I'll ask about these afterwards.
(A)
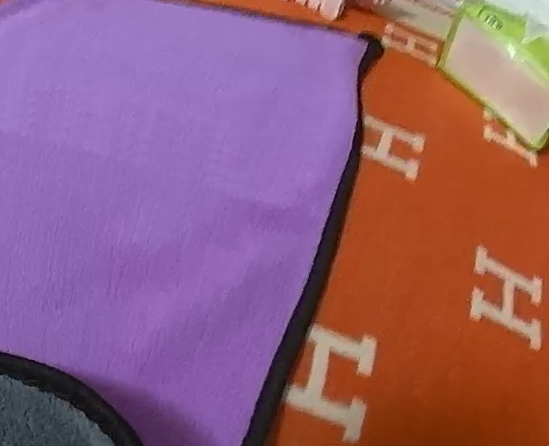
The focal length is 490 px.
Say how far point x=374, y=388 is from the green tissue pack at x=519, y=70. 251 mm
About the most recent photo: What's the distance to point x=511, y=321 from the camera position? 223 mm
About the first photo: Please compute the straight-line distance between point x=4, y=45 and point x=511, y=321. 346 mm
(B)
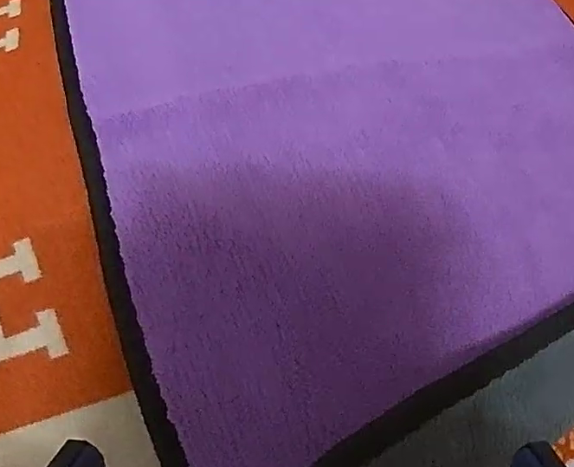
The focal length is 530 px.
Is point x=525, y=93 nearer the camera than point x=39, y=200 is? No
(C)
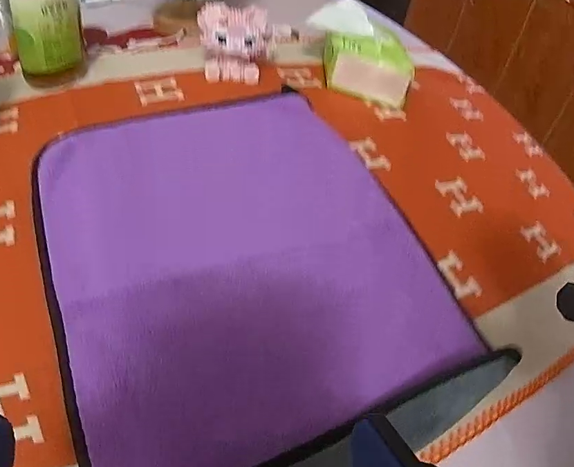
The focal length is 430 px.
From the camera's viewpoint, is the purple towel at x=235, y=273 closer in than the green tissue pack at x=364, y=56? Yes
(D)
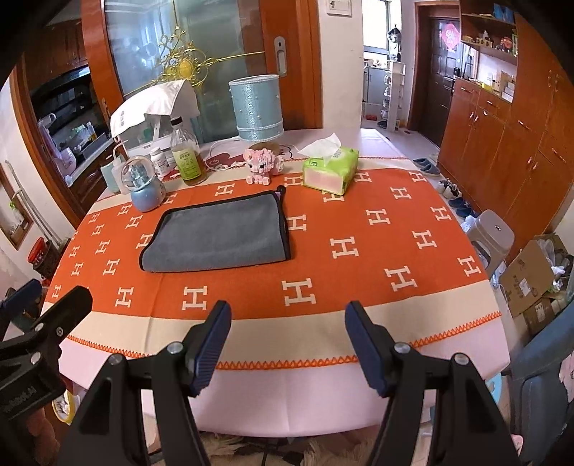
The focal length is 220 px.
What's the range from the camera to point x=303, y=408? 224 mm
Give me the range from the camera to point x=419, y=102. 2168 mm
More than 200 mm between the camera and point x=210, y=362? No
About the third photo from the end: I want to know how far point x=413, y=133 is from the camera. 209 mm
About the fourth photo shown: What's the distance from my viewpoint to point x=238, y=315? 315 mm
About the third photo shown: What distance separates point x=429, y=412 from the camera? 238 mm
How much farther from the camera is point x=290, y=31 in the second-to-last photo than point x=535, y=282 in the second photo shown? 405 mm
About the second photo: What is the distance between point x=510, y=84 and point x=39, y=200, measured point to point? 213 mm
